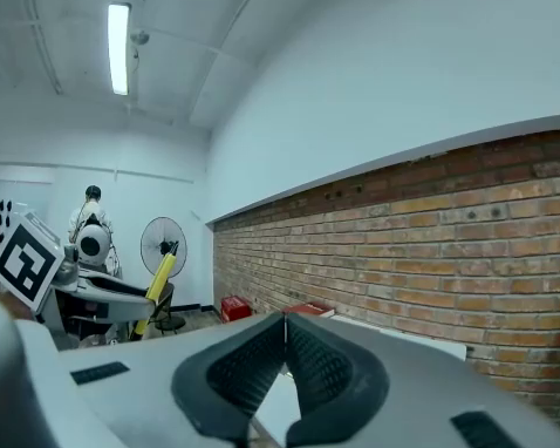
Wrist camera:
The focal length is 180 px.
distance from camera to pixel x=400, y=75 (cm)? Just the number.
45.3

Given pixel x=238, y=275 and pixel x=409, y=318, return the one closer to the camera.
pixel x=409, y=318

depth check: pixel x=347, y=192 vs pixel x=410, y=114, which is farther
pixel x=347, y=192

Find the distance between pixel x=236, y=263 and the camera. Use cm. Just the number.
185.3

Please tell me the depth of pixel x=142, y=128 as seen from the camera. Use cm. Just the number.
220.5

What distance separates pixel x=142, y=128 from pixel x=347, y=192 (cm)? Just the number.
317.3

